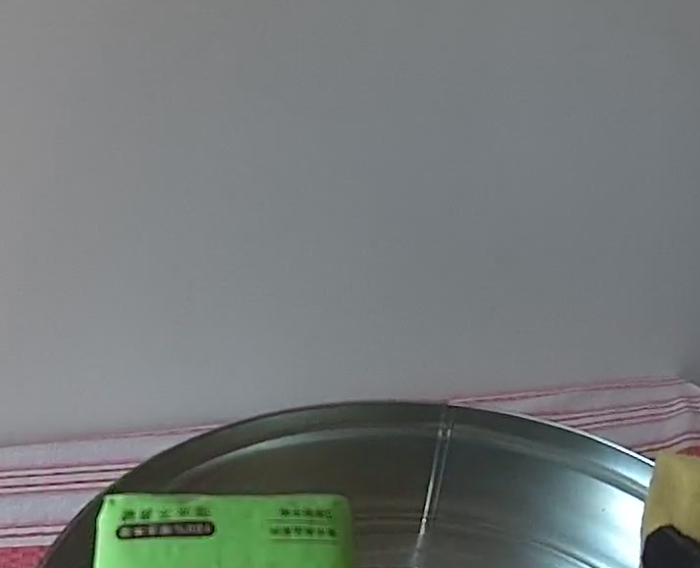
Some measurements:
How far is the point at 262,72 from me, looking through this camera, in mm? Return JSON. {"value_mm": 318}
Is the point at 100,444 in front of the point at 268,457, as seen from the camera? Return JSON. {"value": false}
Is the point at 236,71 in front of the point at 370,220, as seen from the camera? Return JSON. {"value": true}
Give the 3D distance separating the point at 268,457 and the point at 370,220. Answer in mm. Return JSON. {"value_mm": 178}
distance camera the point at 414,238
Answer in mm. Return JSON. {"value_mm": 380}
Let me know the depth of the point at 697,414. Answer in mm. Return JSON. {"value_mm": 444}
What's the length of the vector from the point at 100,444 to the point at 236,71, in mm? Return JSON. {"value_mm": 226}
